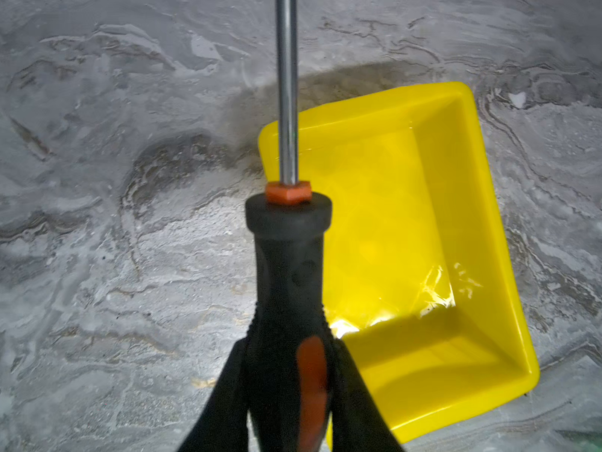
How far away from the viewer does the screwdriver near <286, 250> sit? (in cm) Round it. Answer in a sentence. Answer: By my estimate, the screwdriver near <286, 250> is 7 cm from the camera.
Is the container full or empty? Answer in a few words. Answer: It looks empty.
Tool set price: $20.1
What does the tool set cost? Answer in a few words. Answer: $20.1
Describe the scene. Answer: A screwdriver with a black and orange handle is held in front of the camera, its metal shaft pointing toward the top of the photo. Behind it, a yellow plastic tray rests on a grey marble-patterned surface.
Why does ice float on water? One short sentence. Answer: Ice is less dense than liquid water.
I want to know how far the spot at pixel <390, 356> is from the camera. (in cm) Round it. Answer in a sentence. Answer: The spot at pixel <390, 356> appears at a camera distance of 27 cm.
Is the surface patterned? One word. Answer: Yes
